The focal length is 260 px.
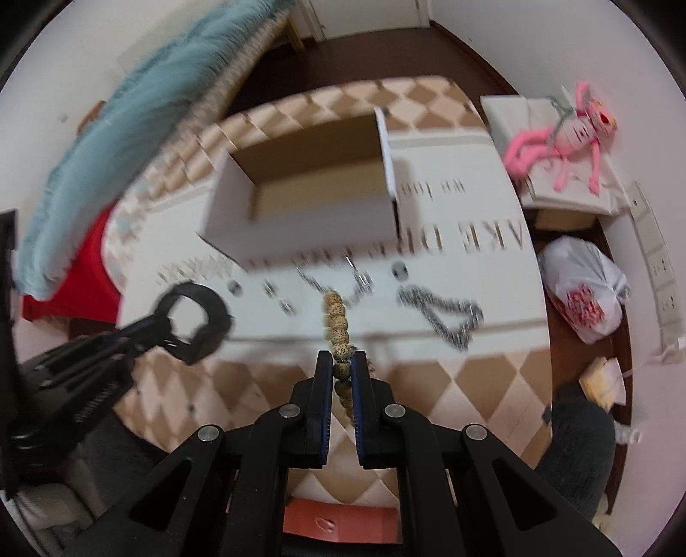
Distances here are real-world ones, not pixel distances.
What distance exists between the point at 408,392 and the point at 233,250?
0.21 metres

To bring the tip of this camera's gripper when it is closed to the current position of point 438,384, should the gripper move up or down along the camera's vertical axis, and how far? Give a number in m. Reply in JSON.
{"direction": "down", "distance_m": 0.040}

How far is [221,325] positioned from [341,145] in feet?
0.76

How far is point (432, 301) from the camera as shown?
0.22 metres

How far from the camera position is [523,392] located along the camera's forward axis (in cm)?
17.4

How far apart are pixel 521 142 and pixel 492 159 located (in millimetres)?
440

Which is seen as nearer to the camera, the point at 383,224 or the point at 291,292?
the point at 383,224

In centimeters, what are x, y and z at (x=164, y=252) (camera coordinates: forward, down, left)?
(33.3, -6.0, 26.6)

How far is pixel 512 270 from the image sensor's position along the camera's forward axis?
0.21 meters

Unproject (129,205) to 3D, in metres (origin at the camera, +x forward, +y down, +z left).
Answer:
(0.379, -0.172, 0.421)

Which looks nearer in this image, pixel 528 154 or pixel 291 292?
pixel 291 292

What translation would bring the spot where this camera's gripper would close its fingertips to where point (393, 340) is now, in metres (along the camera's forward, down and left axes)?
(0.089, 0.005, -0.043)

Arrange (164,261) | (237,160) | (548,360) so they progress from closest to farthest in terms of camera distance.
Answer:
(548,360) → (237,160) → (164,261)

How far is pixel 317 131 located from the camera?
0.24 metres

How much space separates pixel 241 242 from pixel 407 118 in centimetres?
26.9

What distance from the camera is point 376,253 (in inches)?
9.69

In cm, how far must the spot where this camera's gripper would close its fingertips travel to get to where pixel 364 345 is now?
9.6

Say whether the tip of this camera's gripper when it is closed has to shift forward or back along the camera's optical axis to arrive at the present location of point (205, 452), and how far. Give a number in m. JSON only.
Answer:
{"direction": "back", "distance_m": 0.076}

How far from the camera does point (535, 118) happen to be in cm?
50.4

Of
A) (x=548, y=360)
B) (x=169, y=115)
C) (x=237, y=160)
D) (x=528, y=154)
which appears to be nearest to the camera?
(x=548, y=360)

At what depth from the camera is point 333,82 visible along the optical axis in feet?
3.62

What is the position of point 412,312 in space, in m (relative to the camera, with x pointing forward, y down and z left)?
(0.221, 0.018, -0.061)

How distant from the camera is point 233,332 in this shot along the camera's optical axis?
25.9cm

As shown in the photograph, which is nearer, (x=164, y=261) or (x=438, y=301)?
(x=438, y=301)

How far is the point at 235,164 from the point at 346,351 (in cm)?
26.7

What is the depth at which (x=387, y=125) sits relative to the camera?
0.30 meters

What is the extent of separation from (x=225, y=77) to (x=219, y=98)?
0.13 metres
